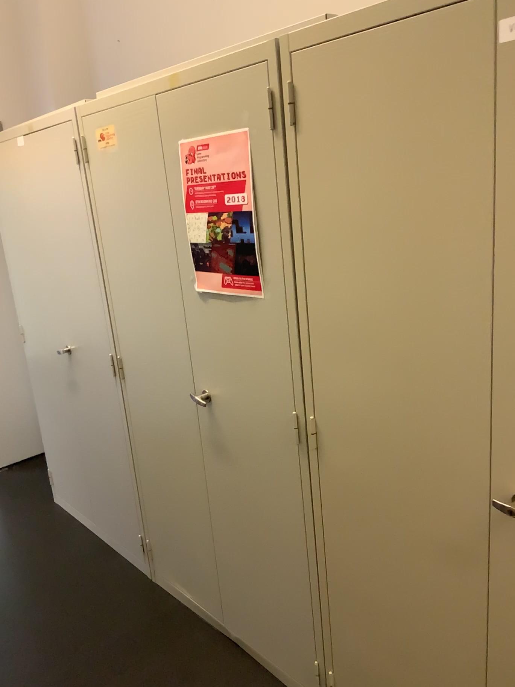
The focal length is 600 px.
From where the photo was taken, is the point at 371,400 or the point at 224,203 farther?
the point at 224,203

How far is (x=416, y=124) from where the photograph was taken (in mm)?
1127

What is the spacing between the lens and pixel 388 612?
1.51m

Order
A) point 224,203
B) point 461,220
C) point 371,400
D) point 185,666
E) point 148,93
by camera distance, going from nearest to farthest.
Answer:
point 461,220, point 371,400, point 224,203, point 148,93, point 185,666

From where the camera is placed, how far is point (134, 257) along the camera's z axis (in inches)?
79.9

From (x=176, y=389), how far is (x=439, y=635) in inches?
42.2

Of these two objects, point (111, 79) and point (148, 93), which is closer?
point (148, 93)

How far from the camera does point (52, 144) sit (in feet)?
7.53

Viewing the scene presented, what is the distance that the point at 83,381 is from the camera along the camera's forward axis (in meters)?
2.61

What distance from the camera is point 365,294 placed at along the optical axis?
1320mm

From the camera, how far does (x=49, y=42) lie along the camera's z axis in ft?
11.1

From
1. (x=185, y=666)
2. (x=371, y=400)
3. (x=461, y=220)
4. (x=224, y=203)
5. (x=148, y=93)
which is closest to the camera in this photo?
(x=461, y=220)

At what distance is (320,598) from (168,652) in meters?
0.75

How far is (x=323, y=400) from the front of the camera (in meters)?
1.50

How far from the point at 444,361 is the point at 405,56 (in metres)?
0.58

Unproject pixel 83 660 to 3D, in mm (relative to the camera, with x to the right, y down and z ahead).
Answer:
(-619, 1130, 2145)

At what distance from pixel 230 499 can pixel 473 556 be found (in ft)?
2.86

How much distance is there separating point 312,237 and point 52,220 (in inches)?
57.5

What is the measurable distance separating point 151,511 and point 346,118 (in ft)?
5.68

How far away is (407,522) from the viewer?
1.39 metres

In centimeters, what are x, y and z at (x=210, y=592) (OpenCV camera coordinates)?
(-17, 91, 220)

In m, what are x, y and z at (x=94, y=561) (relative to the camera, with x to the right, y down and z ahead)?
(-0.73, 0.98, 2.70)

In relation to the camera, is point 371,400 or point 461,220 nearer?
point 461,220
